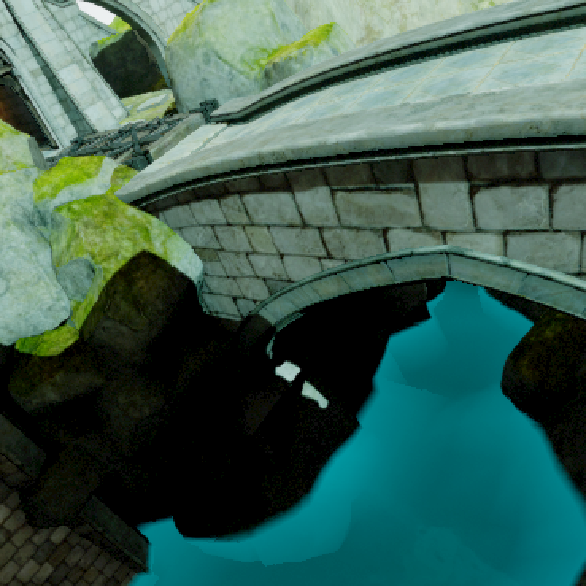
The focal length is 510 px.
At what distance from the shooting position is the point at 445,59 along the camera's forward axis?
740cm

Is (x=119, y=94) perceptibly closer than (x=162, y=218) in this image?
No

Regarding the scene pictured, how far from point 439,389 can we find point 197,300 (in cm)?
958

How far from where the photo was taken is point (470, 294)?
18.6 metres

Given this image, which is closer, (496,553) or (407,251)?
(407,251)

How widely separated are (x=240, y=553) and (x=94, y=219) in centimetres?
860

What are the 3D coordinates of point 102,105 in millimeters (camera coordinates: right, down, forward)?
(-5395, -5240, 14201)

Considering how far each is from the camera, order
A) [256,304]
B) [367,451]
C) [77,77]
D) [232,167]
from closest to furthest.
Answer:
[232,167] < [256,304] < [367,451] < [77,77]

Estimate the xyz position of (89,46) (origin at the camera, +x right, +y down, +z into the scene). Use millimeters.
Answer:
(-7853, -9404, 19454)

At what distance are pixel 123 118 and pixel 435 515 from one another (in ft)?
46.8

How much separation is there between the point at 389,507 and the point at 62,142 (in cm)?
1334

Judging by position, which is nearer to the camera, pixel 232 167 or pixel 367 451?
pixel 232 167

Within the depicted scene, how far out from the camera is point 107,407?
854cm

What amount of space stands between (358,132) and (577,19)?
11.2ft

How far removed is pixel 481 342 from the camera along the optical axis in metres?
16.3

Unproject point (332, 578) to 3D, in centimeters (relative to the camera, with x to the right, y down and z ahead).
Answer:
(96, 713, 1243)

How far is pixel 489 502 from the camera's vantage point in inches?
489

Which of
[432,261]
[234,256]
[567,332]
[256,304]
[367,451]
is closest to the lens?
[432,261]

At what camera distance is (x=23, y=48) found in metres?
13.2

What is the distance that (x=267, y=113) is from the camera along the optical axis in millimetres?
9786

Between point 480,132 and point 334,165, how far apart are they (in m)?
1.62

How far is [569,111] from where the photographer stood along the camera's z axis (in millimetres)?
4145

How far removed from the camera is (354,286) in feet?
22.6
